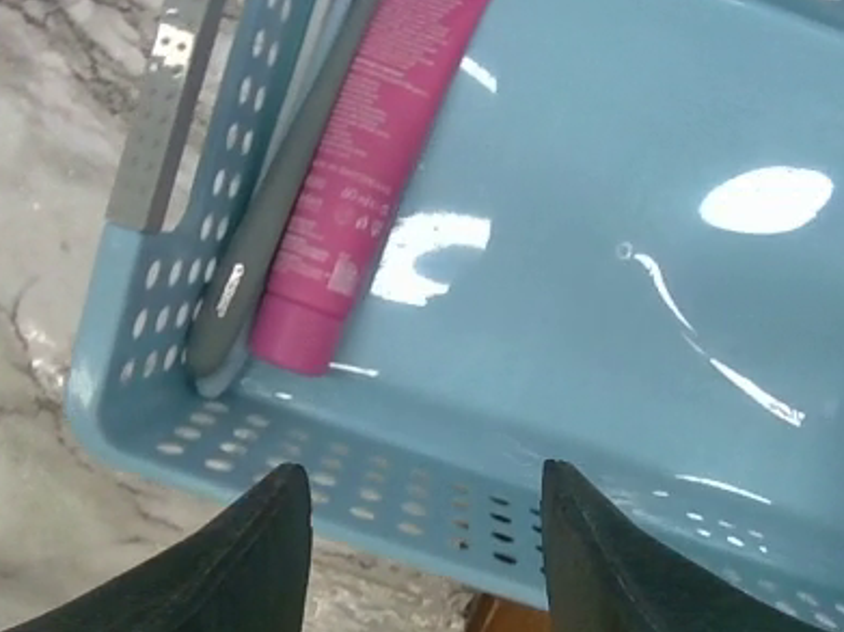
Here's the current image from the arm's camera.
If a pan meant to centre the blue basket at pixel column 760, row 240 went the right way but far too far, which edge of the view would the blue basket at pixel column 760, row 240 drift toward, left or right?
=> Left
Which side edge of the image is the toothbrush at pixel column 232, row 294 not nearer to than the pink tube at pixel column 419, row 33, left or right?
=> Right
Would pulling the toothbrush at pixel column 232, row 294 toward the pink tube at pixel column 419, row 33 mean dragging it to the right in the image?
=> Yes
